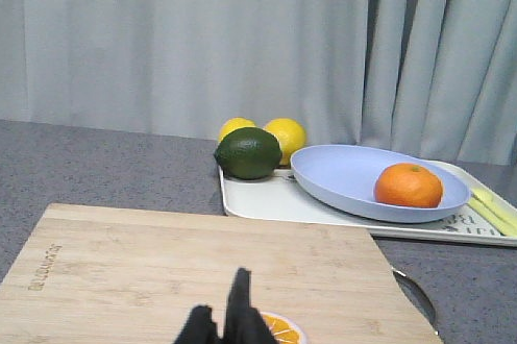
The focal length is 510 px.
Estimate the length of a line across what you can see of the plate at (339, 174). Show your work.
Real span ≈ 21.4 cm
Edges: (292, 167), (466, 202)
Span in pixels = √((466 - 292)² + (202 - 167)²) = 177 px
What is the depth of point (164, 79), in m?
0.79
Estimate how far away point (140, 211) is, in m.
0.52
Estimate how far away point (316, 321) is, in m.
0.39
